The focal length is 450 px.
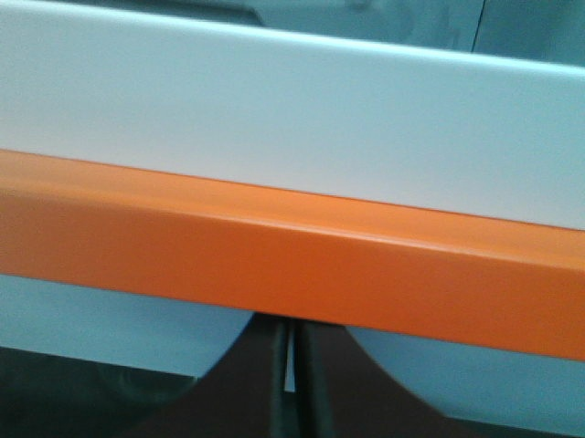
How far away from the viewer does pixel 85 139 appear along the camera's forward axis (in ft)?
0.37

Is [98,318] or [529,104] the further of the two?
[98,318]

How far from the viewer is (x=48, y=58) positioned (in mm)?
105

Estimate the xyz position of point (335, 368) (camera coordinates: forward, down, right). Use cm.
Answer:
(7.7, 2.8, 0.7)

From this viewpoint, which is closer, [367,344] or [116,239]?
[116,239]

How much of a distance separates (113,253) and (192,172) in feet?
0.09

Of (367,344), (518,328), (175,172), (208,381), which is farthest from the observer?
(367,344)

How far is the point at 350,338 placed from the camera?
0.09 meters

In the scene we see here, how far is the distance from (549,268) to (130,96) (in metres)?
0.10

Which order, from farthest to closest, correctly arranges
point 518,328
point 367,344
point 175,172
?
point 367,344, point 175,172, point 518,328

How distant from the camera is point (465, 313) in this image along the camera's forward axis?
0.303 ft

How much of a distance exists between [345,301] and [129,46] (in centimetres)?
7.3

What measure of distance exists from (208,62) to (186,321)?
86 mm

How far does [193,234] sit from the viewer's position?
9.5 cm

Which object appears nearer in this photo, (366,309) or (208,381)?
(208,381)

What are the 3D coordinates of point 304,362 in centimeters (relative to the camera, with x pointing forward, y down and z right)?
(8.4, 3.0, 0.2)

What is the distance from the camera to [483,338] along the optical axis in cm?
9.3

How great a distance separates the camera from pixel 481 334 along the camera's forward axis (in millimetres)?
93

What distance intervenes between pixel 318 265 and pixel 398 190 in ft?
0.10

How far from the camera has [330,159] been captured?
0.348 feet

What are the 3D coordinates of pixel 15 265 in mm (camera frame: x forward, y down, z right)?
(100, 14, -61)

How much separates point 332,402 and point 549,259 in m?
0.06

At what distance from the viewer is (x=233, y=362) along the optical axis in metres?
0.08
